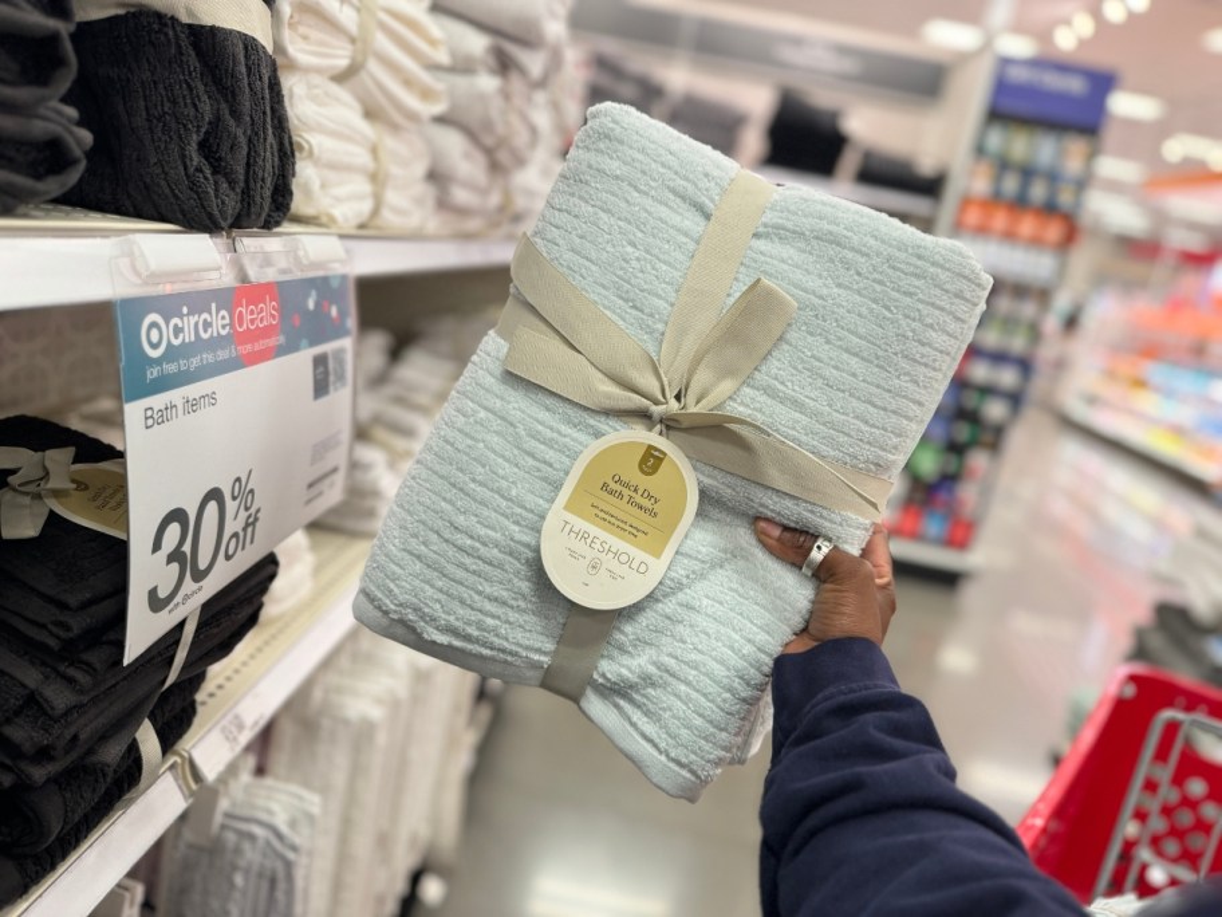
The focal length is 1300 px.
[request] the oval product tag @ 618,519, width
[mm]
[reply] approx. 80 millimeters
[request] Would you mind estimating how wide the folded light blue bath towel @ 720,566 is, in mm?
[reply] approx. 266 millimeters
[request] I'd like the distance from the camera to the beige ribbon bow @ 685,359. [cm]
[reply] approx. 80.2 centimeters
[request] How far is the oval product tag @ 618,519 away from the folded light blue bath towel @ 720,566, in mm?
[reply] approx. 71 millimeters
